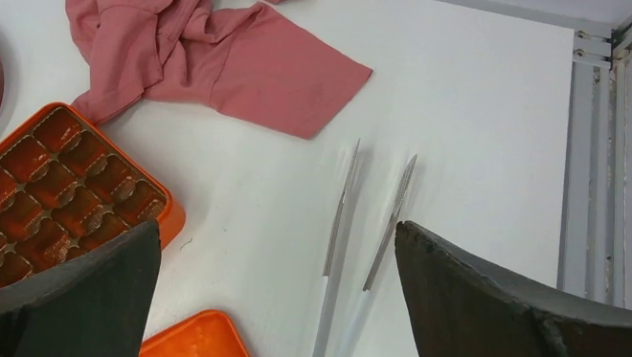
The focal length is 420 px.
depth of point <219, 190> - 44.0 cm
front-most of point <366, 281>, point <460, 8> - point <366, 281>
more distant of point <63, 134> / point <202, 44> - point <202, 44>
camera-to-point <438, 101> distance - 49.4 cm
point <219, 190> ↔ point <63, 134> distance - 17.7 cm
